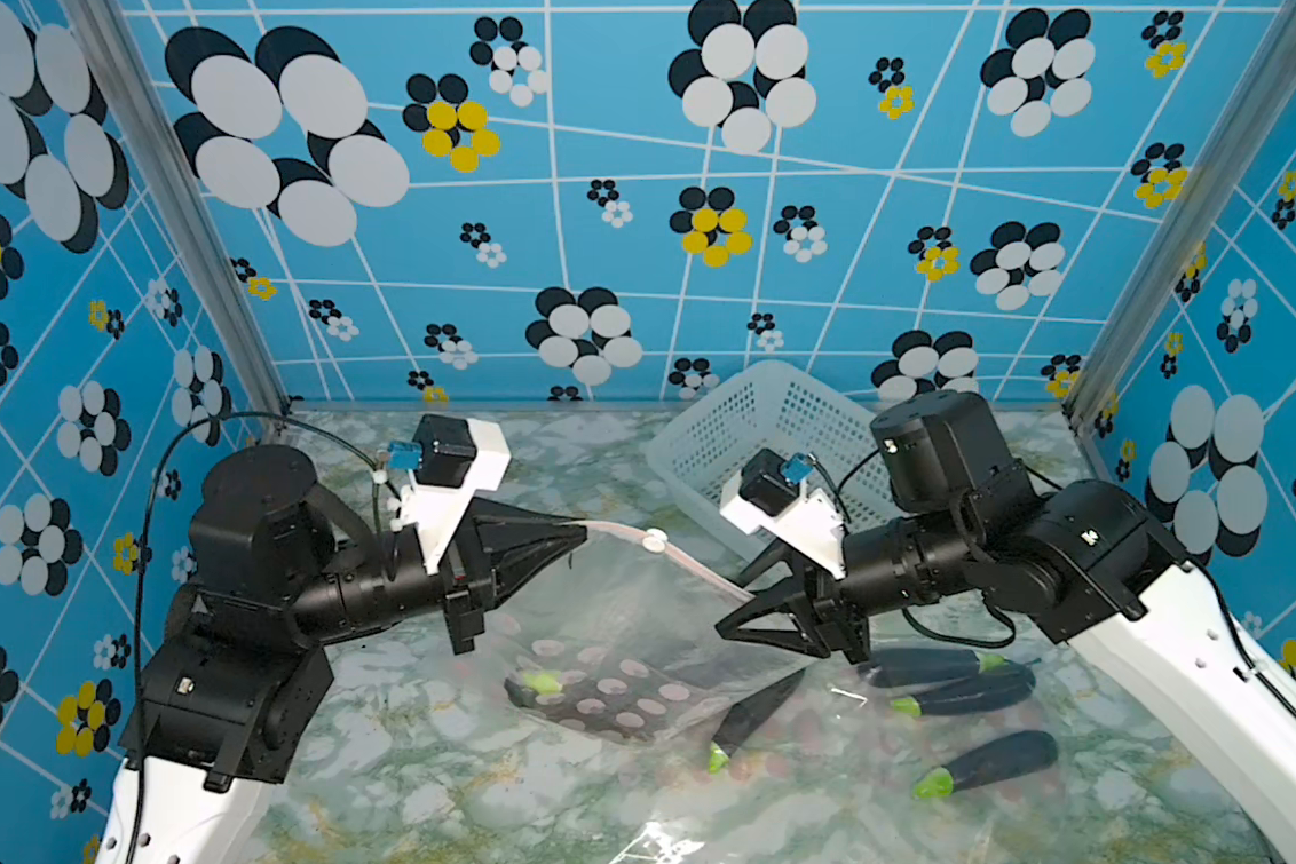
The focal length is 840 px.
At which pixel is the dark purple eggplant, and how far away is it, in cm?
(990, 694), 91.0 cm
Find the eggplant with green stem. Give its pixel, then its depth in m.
(1021, 751), 0.889 m
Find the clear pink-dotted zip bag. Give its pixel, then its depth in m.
(995, 792), 0.869 m
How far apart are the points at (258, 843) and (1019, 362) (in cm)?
113.7
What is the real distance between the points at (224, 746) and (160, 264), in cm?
76.3
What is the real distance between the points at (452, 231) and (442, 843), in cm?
71.3
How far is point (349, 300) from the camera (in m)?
1.133
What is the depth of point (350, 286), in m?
1.110
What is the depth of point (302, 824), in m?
0.861
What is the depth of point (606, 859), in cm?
83.8
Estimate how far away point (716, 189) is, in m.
1.016
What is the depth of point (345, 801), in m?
0.877
